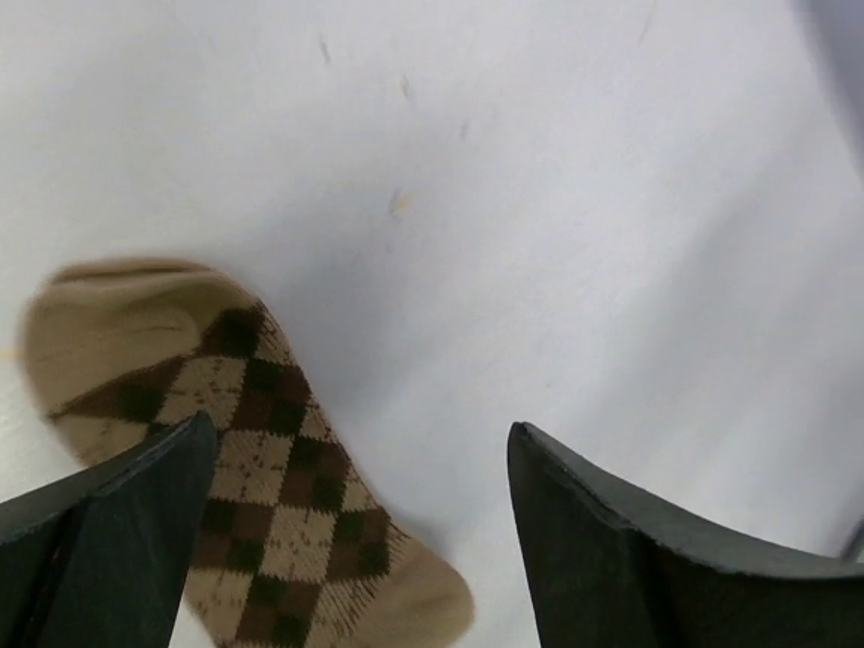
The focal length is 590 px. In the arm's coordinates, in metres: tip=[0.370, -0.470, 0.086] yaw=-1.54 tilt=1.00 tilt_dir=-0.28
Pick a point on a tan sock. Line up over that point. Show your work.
Tan sock: at (330, 612)
Where the gripper would land: (292, 420)
Offset right in the picture ~ 0.017 m
Offset up in the picture ~ -0.071 m
Picture right, in the arm's axes = (cos(yaw), sin(yaw)) = (cos(-1.54), sin(-1.54)) = (0.031, -1.000)
Picture up, in the arm's axes = (-sin(yaw), cos(yaw)) = (1.000, 0.031)
Move = offset right * picture right + offset up * picture up = 0.017 * (0.031, -1.000) + (-0.071) * (1.000, 0.031) = (-0.070, -0.019) m
Target = tip + move = (0.370, -0.470) + (-0.070, -0.019) = (0.300, -0.489) m
Distance to move = sqrt((-0.070)**2 + (-0.019)**2) = 0.073 m
Lined up to begin with (within 0.02 m)? 0.073 >= 0.02, so no
